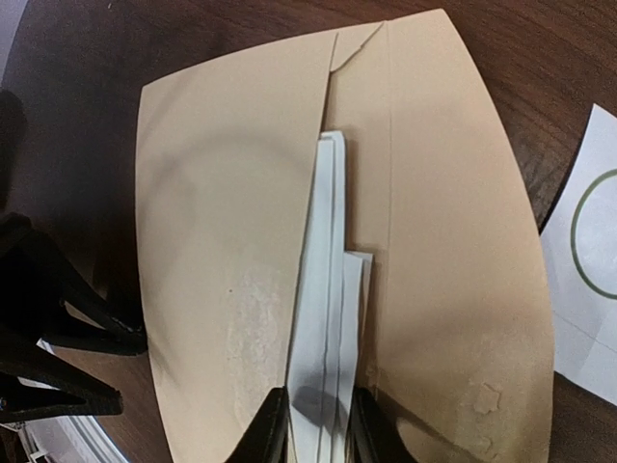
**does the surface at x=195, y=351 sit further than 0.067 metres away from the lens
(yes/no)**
Yes.

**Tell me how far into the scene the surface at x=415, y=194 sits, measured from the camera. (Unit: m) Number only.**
0.079

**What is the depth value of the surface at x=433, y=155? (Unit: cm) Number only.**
7.6

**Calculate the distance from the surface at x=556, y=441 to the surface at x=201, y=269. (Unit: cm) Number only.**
13.3

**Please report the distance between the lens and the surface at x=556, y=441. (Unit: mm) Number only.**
65

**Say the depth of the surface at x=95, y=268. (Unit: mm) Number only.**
154

